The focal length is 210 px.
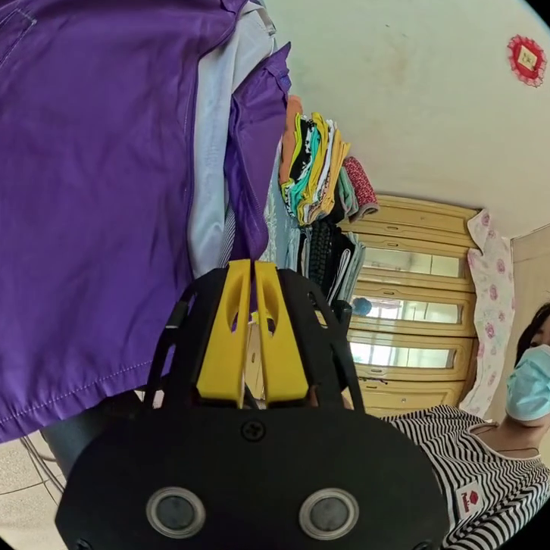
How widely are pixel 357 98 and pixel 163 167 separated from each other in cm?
90.9

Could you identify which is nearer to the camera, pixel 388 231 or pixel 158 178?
pixel 158 178

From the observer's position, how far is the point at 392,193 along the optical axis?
4.591 ft

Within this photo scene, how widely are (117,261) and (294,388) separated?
0.471 ft

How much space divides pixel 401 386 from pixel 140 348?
174.6 cm

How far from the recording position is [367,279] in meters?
1.405

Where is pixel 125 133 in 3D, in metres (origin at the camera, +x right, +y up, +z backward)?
(-0.111, 0.108, -0.113)

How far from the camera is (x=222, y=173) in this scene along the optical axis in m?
0.238

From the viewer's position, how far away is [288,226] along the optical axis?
2.879ft

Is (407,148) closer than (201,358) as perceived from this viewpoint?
No

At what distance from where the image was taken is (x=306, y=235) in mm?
961

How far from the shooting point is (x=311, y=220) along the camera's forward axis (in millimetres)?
816

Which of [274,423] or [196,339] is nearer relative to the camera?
[274,423]

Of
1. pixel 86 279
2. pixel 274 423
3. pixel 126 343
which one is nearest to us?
pixel 274 423

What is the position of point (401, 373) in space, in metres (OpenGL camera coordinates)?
(0.947, -0.722, -1.325)

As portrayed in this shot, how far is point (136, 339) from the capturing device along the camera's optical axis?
149 millimetres

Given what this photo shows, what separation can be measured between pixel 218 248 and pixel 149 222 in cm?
10.2

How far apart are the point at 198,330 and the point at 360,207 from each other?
3.618ft

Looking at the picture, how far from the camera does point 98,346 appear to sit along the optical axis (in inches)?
4.54

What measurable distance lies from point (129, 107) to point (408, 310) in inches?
66.12

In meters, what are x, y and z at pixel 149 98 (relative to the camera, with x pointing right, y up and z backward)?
(-0.105, 0.154, -0.124)

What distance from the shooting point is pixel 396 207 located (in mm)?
1375

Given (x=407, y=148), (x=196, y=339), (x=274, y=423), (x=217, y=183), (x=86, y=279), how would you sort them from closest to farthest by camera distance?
(x=274, y=423) < (x=196, y=339) < (x=86, y=279) < (x=217, y=183) < (x=407, y=148)
